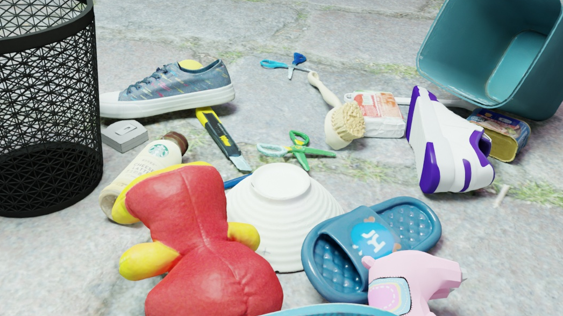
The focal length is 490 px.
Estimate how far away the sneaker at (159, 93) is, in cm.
83.7
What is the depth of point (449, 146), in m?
0.719
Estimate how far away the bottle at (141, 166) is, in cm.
67.2
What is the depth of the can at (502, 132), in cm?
80.3
